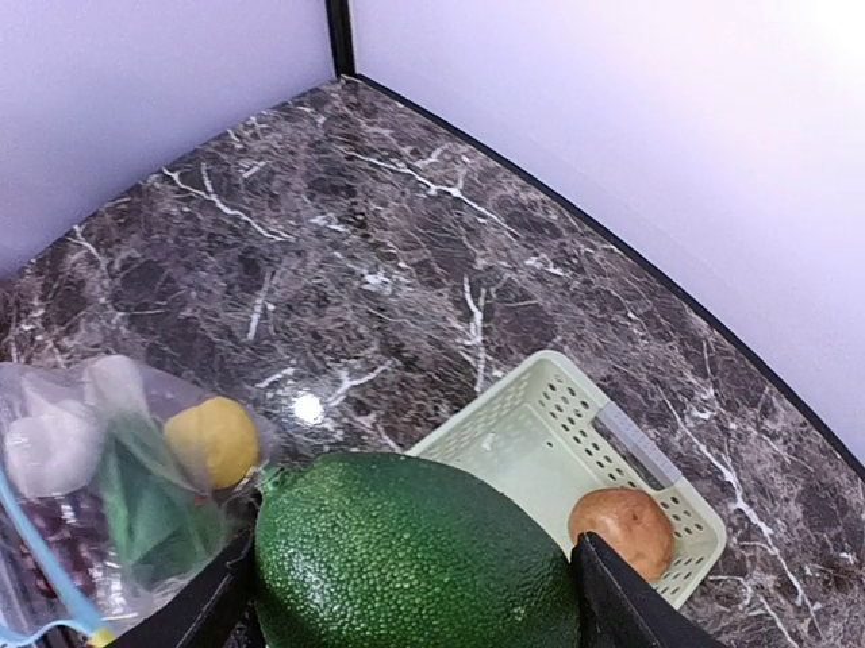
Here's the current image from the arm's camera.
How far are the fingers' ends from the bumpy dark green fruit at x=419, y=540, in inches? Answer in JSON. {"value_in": 1.1}
